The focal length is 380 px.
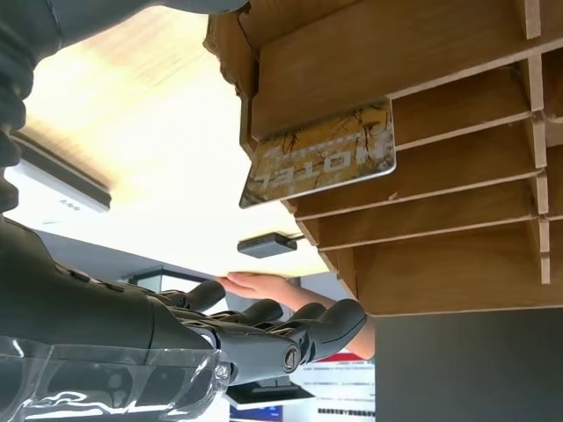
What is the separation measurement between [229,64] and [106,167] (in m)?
0.227

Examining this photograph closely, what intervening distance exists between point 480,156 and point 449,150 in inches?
0.49

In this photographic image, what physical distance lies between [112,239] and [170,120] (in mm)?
307

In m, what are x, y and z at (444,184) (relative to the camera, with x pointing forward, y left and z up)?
(0.160, -0.068, 0.011)

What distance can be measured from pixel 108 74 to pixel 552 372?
34.2cm

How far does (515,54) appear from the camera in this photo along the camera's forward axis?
11.6 centimetres

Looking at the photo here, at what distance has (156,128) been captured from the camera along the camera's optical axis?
0.937 ft

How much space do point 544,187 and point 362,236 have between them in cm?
7.8

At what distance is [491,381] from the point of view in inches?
10.32

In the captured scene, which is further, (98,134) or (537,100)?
(98,134)

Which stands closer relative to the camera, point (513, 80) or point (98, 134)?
point (513, 80)

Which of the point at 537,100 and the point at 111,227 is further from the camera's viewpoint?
the point at 111,227

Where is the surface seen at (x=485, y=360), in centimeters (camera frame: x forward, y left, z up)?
(27.0, -14.5, -10.7)

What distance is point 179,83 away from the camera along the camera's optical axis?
24.2 centimetres

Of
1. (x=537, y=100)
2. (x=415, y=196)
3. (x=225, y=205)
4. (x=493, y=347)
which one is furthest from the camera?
(x=225, y=205)

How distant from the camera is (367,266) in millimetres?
238

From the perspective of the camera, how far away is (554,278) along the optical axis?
7.57 inches

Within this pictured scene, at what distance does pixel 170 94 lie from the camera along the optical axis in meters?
0.251

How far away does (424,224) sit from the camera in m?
0.180

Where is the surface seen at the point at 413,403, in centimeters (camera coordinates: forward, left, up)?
(28.3, -9.9, -14.4)

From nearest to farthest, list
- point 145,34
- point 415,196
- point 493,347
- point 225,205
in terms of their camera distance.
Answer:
point 415,196, point 145,34, point 493,347, point 225,205

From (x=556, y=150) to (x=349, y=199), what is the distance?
0.303ft

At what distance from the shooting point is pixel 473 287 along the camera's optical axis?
207 mm
